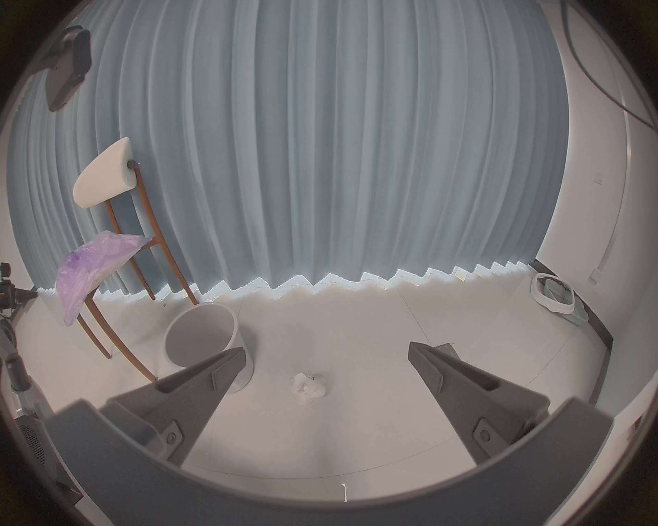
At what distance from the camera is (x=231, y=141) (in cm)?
51.1

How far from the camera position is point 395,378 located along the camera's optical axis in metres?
0.486

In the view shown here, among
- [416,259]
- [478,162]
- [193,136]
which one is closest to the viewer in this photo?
[193,136]

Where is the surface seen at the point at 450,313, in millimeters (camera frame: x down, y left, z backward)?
(220, -537, -669)

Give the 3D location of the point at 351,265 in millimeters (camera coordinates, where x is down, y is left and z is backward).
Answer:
(12, -108, -822)

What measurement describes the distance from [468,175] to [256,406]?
1157 mm

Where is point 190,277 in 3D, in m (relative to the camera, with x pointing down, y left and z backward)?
(0.068, 0.676, -0.733)

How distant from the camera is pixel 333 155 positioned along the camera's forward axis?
0.584 metres

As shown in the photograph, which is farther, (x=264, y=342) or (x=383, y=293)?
(x=383, y=293)

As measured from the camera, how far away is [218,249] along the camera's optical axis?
0.665m

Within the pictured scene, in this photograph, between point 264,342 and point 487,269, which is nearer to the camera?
point 264,342

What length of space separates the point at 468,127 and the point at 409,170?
0.328 metres

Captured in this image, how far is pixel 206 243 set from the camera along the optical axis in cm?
71.0

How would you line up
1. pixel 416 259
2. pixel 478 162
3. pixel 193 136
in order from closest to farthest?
pixel 193 136 → pixel 478 162 → pixel 416 259

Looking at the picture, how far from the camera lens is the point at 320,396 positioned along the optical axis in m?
0.456

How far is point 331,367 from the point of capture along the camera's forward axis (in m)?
0.533

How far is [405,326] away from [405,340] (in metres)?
0.068

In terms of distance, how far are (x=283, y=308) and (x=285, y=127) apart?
2.346ft

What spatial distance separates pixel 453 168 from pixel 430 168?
10.6 centimetres

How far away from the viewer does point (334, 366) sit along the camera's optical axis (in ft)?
1.766

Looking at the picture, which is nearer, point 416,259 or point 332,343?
point 332,343

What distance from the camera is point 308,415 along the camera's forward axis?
0.411 metres

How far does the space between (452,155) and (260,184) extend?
0.739 meters
